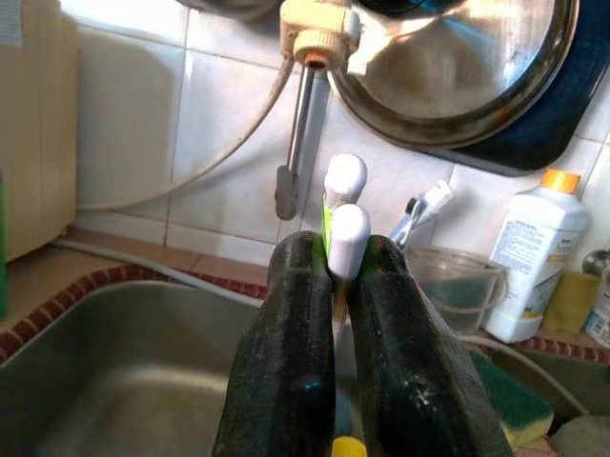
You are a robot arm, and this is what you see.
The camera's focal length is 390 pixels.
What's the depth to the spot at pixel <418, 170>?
about 53.9 centimetres
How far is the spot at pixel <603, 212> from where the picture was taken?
about 56.3 centimetres
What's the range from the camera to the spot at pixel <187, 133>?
about 52.3 centimetres
